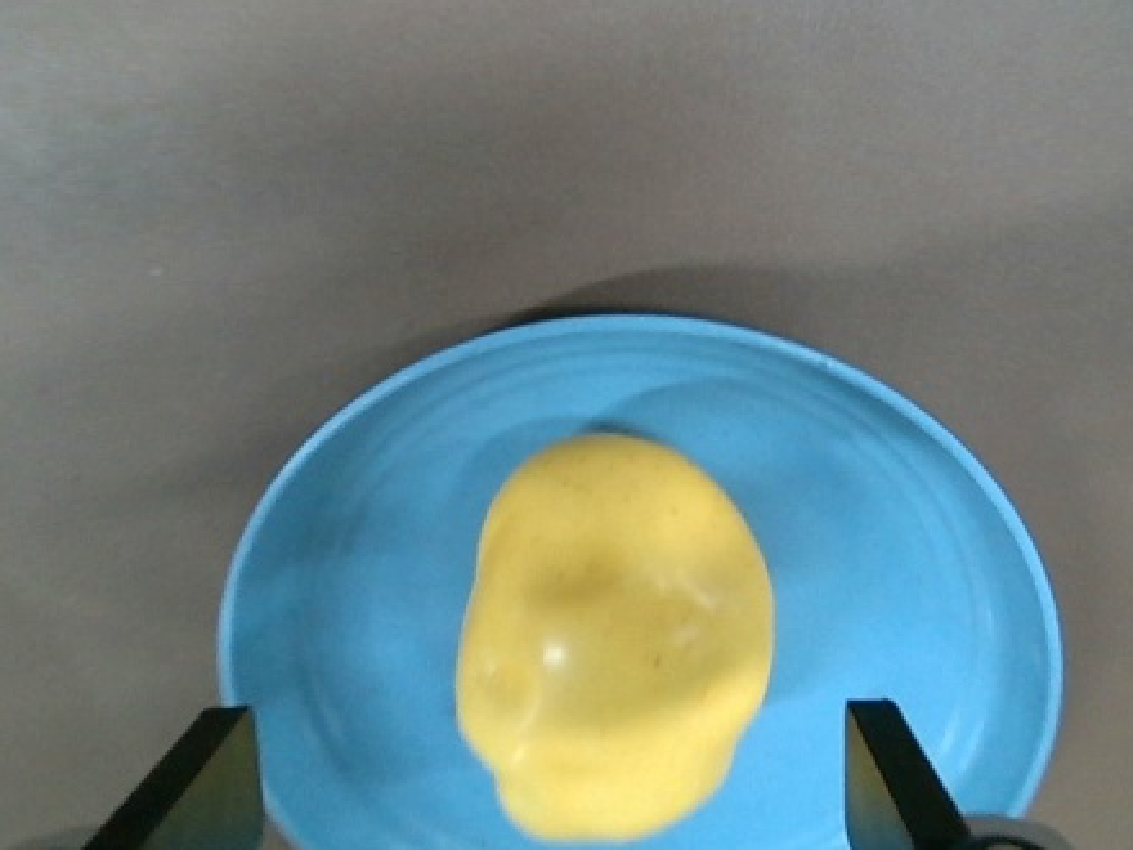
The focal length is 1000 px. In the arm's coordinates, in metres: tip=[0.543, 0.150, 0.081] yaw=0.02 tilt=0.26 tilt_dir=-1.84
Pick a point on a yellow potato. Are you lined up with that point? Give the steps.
Yellow potato: at (616, 652)
Where the gripper would land: (575, 601)
Offset right in the image ≈ 0.008 m
Offset up in the image ≈ -0.009 m
Image right, in the arm's axes = (cos(yaw), sin(yaw)) = (cos(0.02), sin(0.02)) = (1.000, 0.020)
Image up, in the arm's axes = (-sin(yaw), cos(yaw)) = (-0.020, 1.000)
Move = offset right · image right + offset up · image up = 0.008 · (1.000, 0.020) + (-0.009) · (-0.020, 1.000) = (0.008, -0.009) m
Goal = tip + move = (0.543, 0.150) + (0.008, -0.009) = (0.551, 0.141) m
Length of the move = √(0.008² + (-0.009)²) = 0.012 m
Lined up (within 0.02 m)? 0.012 < 0.02, so yes
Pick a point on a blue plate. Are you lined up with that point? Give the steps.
Blue plate: at (912, 596)
Where the gripper would land: (575, 601)
Offset right in the image ≈ 0.077 m
Offset up in the image ≈ -0.026 m
Image right, in the arm's axes = (cos(yaw), sin(yaw)) = (cos(0.02), sin(0.02)) = (1.000, 0.020)
Image up, in the arm's axes = (-sin(yaw), cos(yaw)) = (-0.020, 1.000)
Move = offset right · image right + offset up · image up = 0.077 · (1.000, 0.020) + (-0.026) · (-0.020, 1.000) = (0.078, -0.024) m
Goal = tip + move = (0.543, 0.150) + (0.078, -0.024) = (0.621, 0.126) m
Length of the move = √(0.078² + (-0.024)²) = 0.082 m
Lined up (within 0.02 m)? 0.082 ≥ 0.02, so no
